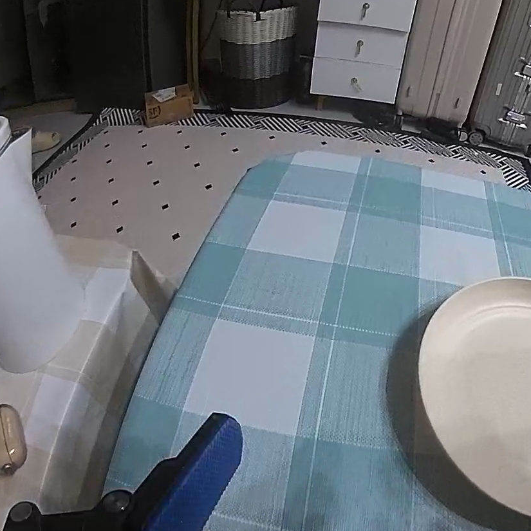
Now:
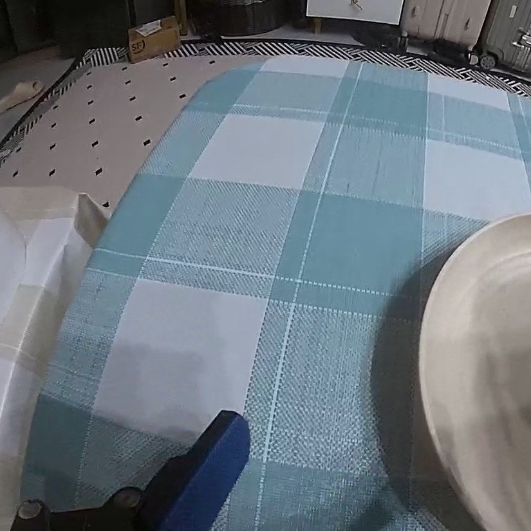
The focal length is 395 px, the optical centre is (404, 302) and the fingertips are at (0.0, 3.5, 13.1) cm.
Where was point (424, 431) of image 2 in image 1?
[425, 421]
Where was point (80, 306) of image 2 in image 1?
[170, 336]
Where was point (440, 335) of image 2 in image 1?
[433, 361]
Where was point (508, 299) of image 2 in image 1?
[481, 338]
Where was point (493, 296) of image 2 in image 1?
[471, 335]
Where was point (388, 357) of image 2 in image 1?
[398, 376]
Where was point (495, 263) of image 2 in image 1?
[472, 313]
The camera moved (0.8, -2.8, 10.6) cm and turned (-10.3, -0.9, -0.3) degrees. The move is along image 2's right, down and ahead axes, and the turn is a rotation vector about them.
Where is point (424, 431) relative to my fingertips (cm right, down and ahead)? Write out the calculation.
In image 1: (425, 421)
Lens distortion: small
Corrected for the turn = (425, 421) rotated by (10.3, 0.9, 0.3) degrees = (430, 347)
Disparity in y = 347 - 431 = -84 px
Pixels from centre = 347 - 302 = 45 px
Depth = (focal length · move down - pixels from centre · move ahead) / disparity = (395 · (-2.8) - 45 · 10.6) / (-84) = (-1106 - 477) / (-84) = -1583 / (-84) = 18.8 cm
Right of the camera ≈ 1.0 cm
Down from the camera ≈ 6.4 cm
From the fingertips = (right, down, depth) - fingertips = (1.0, 6.4, 18.8) - (0.0, 3.5, 13.1) = (1.0, 2.9, 5.7) cm
Between the fingers? no
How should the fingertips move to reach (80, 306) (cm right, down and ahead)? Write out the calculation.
In image 1: (170, 336)
Lens distortion: too large to triangulate
Depth by eye ≈ 18.2 cm
Right of the camera ≈ -19.9 cm
Down from the camera ≈ 0.3 cm
From the fingertips = (right, down, depth) - fingertips = (-19.9, 0.3, 18.2) - (0.0, 3.5, 13.1) = (-19.9, -3.2, 5.1) cm
Between the fingers? no
